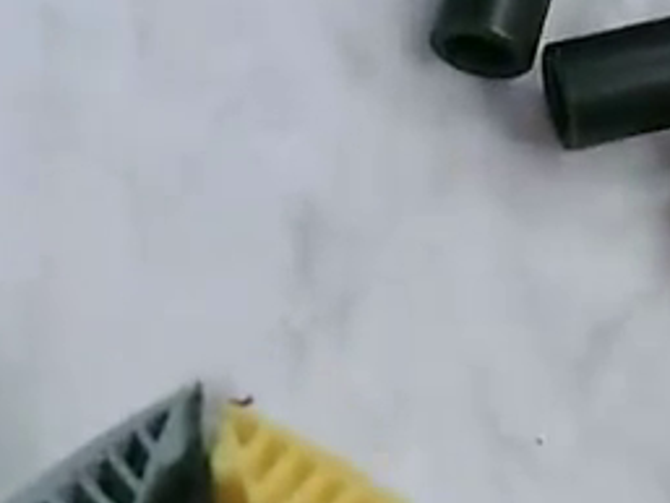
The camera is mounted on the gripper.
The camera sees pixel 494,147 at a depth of 0.184 m.
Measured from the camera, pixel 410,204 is 0.182 m away.
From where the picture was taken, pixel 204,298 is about 0.179 m away.
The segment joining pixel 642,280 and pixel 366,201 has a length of 0.043 m.
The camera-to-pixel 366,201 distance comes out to 0.182 m.
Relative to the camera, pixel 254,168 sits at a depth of 0.184 m.
